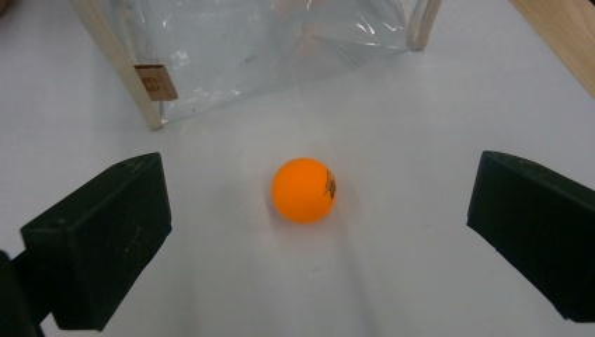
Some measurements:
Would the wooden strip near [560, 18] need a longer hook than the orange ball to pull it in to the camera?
yes

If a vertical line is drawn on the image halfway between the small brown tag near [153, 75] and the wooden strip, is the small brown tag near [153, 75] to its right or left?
left

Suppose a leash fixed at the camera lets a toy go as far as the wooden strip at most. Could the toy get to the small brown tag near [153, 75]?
yes

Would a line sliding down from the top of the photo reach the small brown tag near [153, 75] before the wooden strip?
no

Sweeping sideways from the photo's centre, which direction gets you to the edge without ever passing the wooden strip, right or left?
left

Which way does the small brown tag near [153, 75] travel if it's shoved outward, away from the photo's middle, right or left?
left

